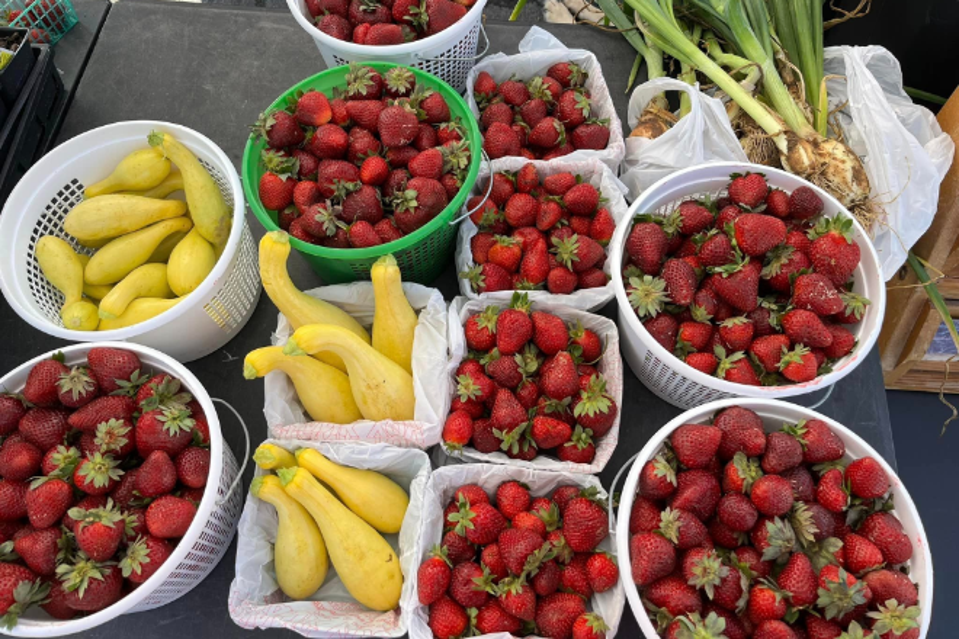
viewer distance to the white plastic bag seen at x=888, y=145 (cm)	98
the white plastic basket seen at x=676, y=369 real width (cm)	27
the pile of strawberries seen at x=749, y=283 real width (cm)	24
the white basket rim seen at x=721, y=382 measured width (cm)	27
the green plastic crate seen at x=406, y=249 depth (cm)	85
